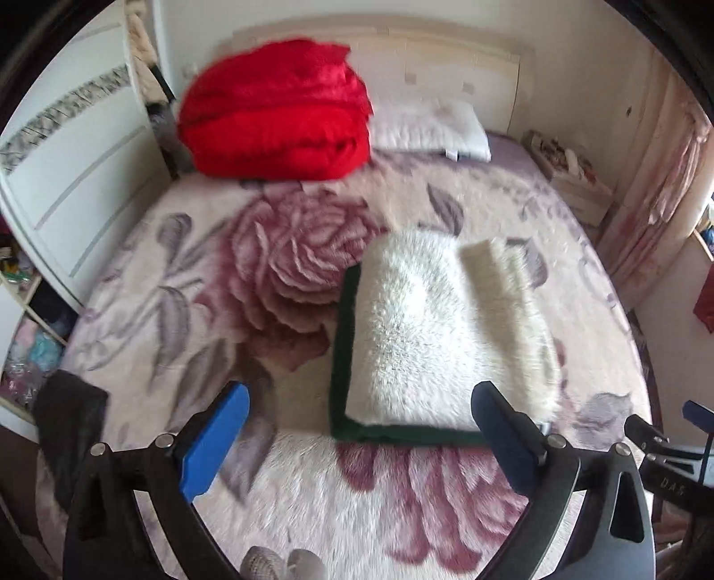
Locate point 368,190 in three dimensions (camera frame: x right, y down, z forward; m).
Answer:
(0.030, -0.265, 0.643)

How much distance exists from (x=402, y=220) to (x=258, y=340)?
1.258 ft

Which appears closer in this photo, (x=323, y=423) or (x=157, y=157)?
(x=323, y=423)

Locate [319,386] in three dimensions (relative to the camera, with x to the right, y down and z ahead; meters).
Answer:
(-0.051, 0.123, 0.377)

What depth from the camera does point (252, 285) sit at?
476 mm

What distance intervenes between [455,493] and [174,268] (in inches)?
25.53

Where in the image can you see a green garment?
[344,338]

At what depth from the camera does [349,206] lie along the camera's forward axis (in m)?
0.604

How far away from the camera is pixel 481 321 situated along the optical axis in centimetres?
32.9

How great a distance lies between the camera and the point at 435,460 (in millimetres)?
309

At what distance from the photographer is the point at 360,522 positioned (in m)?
0.267

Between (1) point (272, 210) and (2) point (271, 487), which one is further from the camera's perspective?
(1) point (272, 210)

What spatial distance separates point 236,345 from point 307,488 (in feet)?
0.794

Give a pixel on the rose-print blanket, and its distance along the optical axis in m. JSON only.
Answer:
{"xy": [277, 267], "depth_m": 0.498}

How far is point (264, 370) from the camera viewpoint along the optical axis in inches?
15.36

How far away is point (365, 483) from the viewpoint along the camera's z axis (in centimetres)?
29.7

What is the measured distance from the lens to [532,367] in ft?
0.930

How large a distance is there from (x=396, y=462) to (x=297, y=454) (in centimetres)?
13.0

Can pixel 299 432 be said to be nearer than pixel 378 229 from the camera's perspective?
Yes
